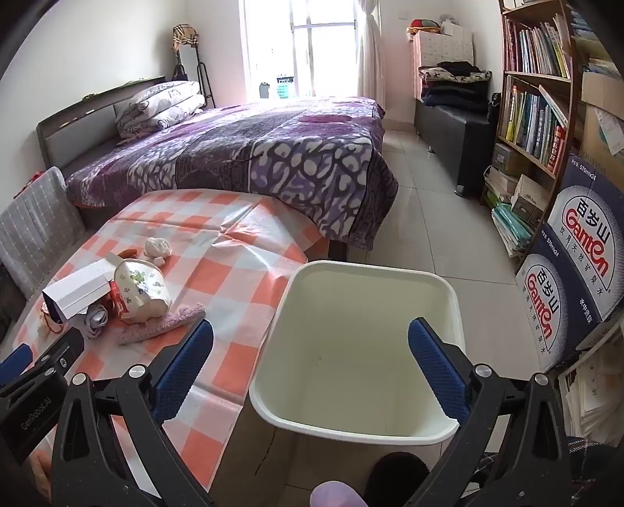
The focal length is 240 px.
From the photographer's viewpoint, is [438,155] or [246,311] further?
[438,155]

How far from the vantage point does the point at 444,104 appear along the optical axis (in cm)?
117.9

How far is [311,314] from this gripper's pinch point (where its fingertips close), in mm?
257

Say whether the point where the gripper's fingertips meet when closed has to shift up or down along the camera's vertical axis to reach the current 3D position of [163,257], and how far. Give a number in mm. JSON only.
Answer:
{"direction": "up", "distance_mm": 31}

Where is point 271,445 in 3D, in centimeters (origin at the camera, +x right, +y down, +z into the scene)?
(-5.6, 26.2, 25.1)

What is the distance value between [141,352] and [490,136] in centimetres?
129.3

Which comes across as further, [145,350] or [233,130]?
[233,130]

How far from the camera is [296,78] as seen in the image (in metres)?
2.070

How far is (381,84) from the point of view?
5.813 feet

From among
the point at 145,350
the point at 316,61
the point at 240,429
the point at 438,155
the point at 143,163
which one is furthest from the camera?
the point at 316,61

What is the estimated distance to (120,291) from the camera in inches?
9.63

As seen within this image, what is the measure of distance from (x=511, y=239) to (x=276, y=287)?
2.547ft

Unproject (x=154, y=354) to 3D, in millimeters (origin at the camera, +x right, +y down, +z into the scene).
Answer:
(-194, 123, 231)

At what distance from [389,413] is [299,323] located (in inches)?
9.23

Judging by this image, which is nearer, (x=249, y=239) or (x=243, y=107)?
(x=249, y=239)

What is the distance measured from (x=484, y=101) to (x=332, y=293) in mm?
1747

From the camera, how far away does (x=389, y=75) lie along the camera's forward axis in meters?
1.744

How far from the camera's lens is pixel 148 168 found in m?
0.628

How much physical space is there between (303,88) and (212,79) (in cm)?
111.2

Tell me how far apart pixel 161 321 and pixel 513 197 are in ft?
3.366

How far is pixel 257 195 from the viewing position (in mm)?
525

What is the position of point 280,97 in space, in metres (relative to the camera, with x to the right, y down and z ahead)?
(-0.355, -1.753, 2.260)

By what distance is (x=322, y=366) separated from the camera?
426 millimetres

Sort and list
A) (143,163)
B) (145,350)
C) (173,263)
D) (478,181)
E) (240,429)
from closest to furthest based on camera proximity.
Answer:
(240,429), (145,350), (173,263), (143,163), (478,181)

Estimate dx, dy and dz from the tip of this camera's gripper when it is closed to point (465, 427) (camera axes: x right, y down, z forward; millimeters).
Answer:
(39, 8, -89)

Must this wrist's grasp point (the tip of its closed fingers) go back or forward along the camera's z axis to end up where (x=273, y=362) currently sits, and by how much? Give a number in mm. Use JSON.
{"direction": "forward", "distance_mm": 121}

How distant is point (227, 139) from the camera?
0.603 m
